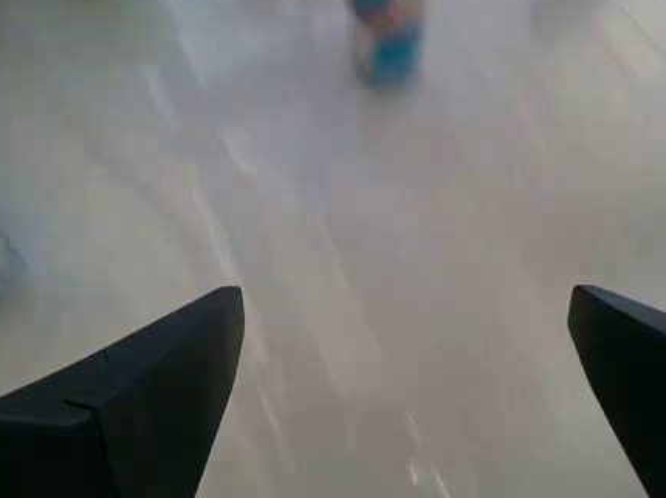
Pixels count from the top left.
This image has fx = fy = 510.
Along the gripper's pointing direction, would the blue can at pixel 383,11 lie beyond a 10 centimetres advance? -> yes
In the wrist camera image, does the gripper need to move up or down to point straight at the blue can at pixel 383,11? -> up
